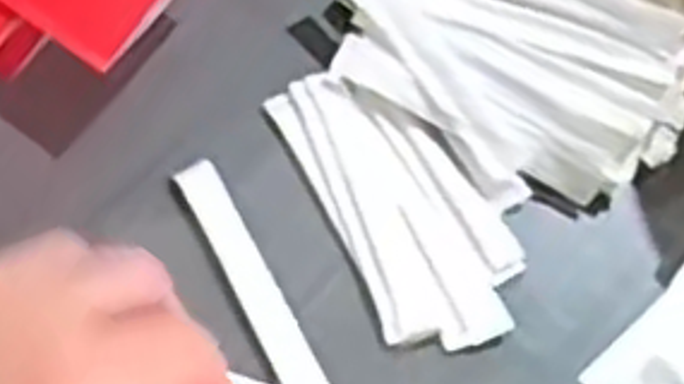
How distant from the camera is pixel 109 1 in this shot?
42.9 centimetres

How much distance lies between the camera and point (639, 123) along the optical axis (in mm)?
449

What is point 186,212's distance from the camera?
0.437 m

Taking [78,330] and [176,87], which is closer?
[78,330]

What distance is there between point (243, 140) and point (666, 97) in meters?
0.132

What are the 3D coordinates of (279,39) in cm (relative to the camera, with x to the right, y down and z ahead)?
(-2.1, -5.0, 46.9)

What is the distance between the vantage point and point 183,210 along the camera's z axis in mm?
437

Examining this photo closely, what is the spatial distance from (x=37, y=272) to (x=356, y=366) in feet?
0.405

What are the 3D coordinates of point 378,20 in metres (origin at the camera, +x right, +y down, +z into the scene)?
(0.011, -0.055, 0.458)

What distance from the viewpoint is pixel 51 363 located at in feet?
1.008

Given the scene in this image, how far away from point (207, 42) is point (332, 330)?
107 mm

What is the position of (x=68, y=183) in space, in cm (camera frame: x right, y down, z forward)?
(-8.5, -0.3, 43.7)

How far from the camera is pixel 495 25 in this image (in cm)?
45.5

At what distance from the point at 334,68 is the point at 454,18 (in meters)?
0.041

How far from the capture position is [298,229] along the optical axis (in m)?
0.438

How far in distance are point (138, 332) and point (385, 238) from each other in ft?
0.419

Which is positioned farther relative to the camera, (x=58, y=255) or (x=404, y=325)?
(x=404, y=325)

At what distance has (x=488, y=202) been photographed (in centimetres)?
45.1

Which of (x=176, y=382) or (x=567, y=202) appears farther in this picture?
(x=567, y=202)

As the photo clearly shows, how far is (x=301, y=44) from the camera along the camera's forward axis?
47.2 cm

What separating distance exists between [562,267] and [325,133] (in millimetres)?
85
